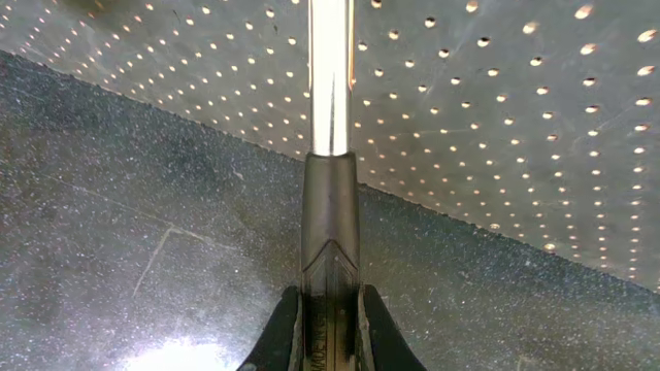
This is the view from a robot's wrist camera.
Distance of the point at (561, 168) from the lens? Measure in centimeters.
20.5 cm
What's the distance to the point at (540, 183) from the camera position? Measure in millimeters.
223 mm
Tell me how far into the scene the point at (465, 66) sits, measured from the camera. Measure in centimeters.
16.7 cm
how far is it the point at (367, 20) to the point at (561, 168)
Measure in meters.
0.148 m
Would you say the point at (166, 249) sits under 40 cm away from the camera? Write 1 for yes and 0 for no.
1
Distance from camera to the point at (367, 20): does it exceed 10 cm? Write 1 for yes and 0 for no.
1
